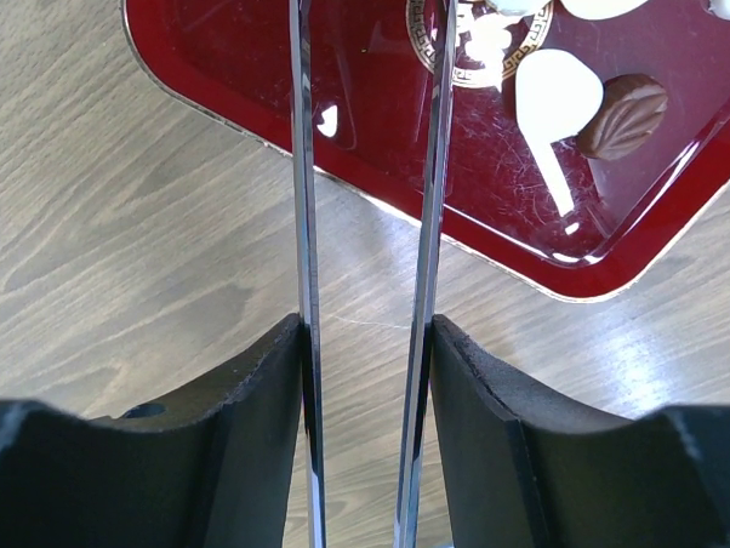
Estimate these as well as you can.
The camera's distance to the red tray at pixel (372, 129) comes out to 20.8 cm.
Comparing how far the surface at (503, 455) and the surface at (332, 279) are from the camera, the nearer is the surface at (503, 455).
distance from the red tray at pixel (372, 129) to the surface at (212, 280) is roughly 12.1 cm
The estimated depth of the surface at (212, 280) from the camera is 26.0 cm.
